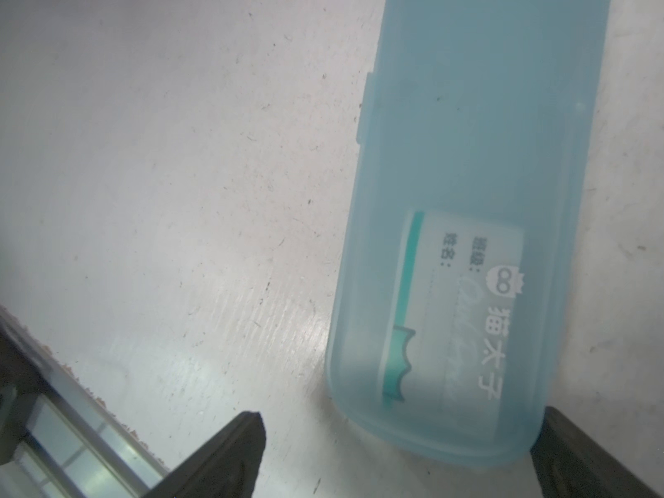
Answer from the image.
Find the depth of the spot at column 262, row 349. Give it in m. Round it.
0.13
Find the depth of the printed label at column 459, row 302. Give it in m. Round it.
0.10
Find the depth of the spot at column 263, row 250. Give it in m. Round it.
0.13
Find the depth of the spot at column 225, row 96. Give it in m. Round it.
0.15
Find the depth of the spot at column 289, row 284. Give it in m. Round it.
0.13
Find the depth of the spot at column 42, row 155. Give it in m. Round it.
0.20
